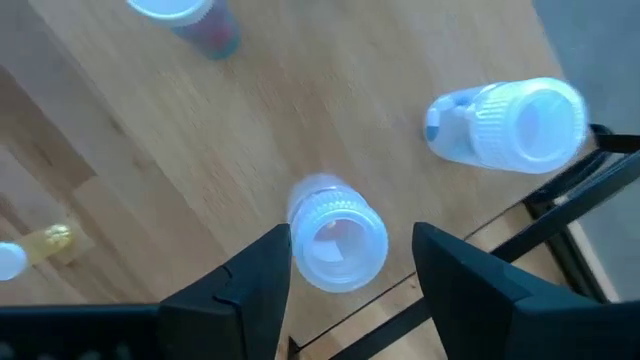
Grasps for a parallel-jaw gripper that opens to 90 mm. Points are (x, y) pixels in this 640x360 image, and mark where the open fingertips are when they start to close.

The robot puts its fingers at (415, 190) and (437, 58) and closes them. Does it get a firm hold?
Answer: No

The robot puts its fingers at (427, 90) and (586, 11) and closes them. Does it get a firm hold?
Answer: No

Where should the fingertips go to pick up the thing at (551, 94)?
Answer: [[482, 190], [495, 60]]

